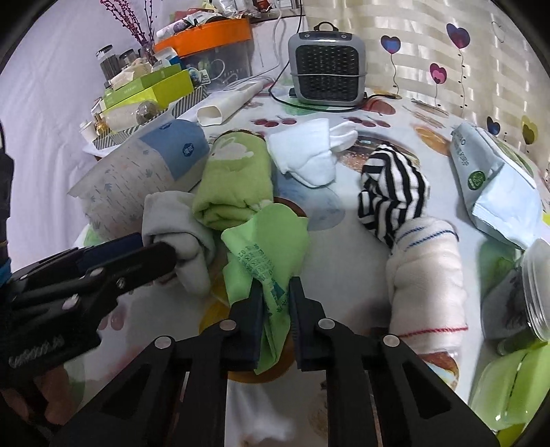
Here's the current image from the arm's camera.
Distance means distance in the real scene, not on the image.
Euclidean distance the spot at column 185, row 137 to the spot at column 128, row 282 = 14.6 centimeters
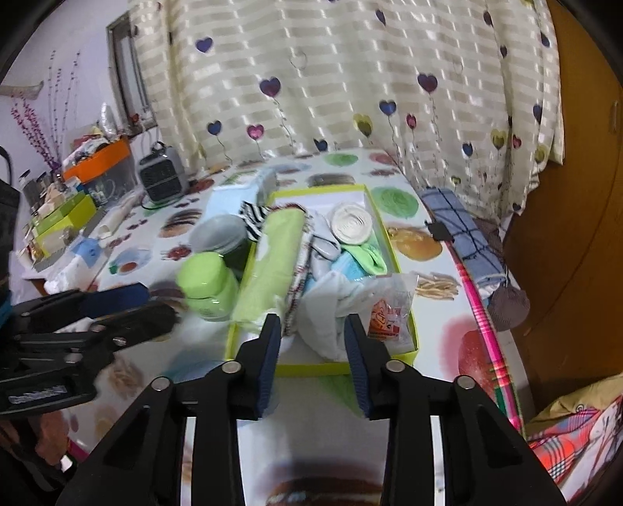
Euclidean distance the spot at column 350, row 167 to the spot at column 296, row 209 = 35.4 centimeters
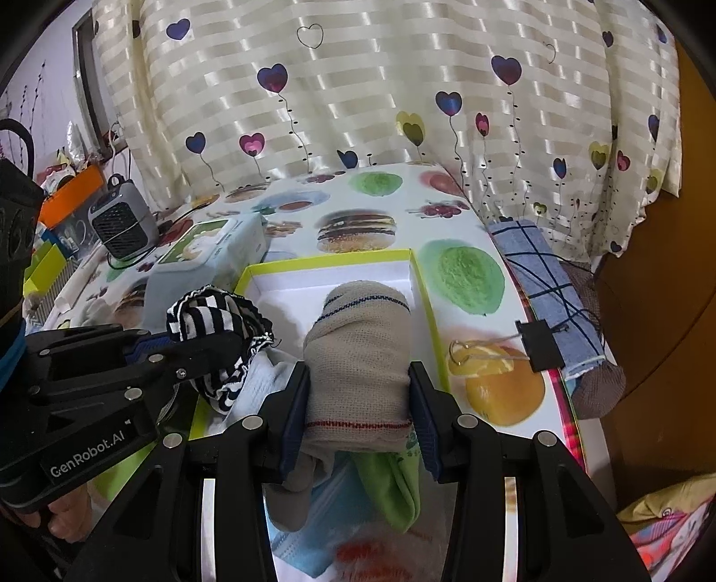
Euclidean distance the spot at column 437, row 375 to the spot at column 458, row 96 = 44.6 centimeters
